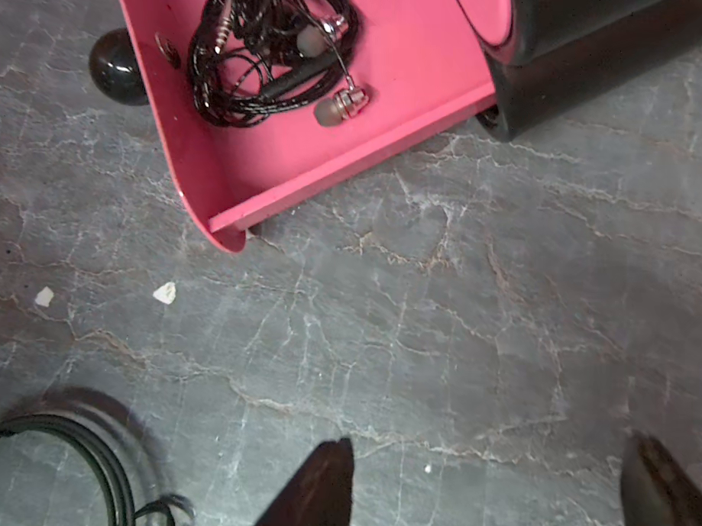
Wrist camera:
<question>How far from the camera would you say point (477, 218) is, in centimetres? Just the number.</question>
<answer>22.3</answer>
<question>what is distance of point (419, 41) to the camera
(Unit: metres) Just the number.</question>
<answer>0.232</answer>
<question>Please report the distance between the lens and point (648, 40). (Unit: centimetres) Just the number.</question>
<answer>17.3</answer>
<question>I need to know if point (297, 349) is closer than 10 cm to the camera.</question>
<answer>No</answer>
